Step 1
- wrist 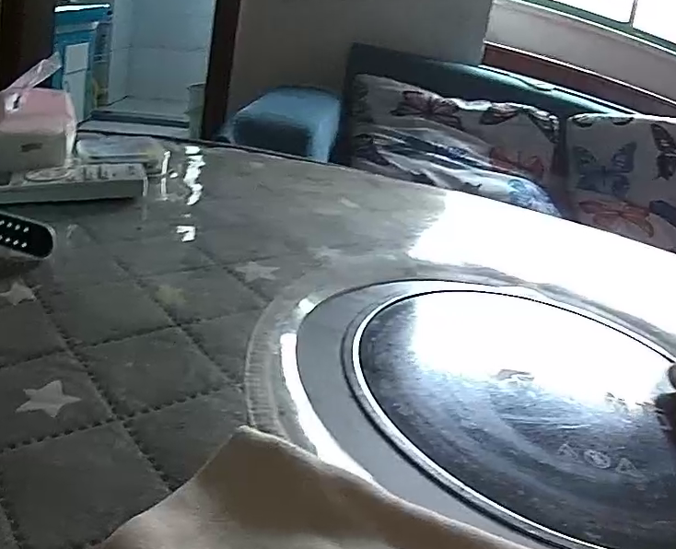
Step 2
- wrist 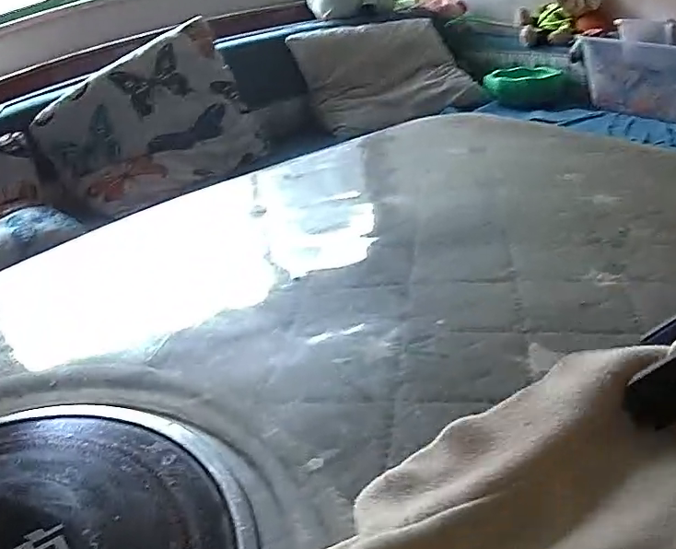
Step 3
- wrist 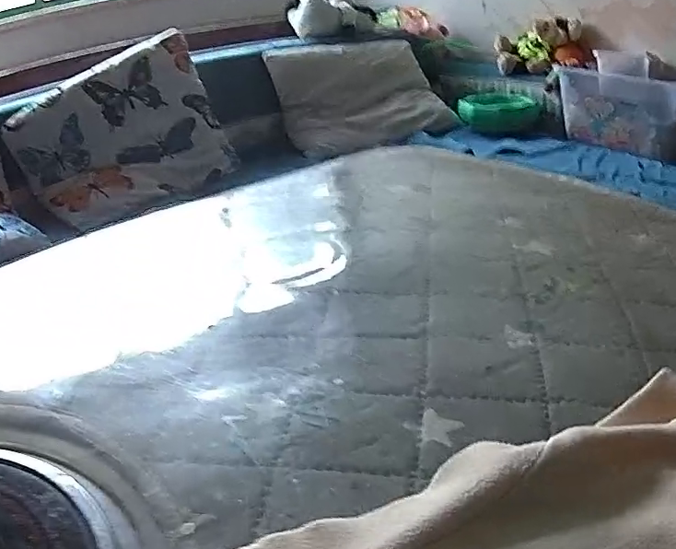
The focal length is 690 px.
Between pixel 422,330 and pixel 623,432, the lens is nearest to pixel 623,432.
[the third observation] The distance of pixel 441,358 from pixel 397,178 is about 320 mm.
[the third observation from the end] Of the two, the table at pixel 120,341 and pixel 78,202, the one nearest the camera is the table at pixel 120,341.
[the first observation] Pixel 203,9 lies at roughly 3977 mm from the camera.
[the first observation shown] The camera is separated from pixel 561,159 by 1980 mm.
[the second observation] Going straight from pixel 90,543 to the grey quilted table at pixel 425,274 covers 217 mm.
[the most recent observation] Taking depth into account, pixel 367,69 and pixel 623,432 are 2229 mm apart.
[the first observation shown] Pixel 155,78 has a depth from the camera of 4234 mm.
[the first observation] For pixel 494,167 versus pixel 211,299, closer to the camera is pixel 211,299.
